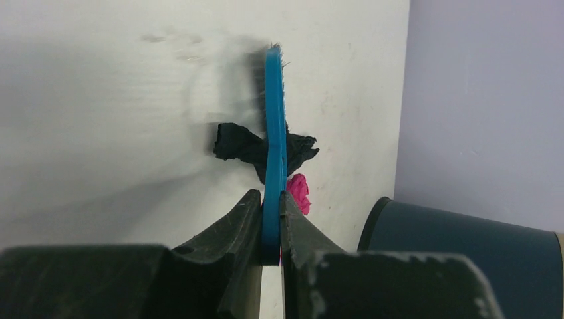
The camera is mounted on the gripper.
Which one is less deep in the scene, the spot at <525, 181> or the spot at <263, 244>?
The spot at <263, 244>
Looking at this photo, what's the depth of the spot at <145, 167>?
~15.1 cm
Estimate the distance that separates the spot at <145, 167> and the spot at <221, 48>.
~8.8 cm
Distance of the spot at <347, 137> from the lens?
~36.4 cm
Can you tell how far the spot at <501, 43> is from the camera?
~51.1 cm
please estimate depth for the spot at <221, 48>
~18.2 cm
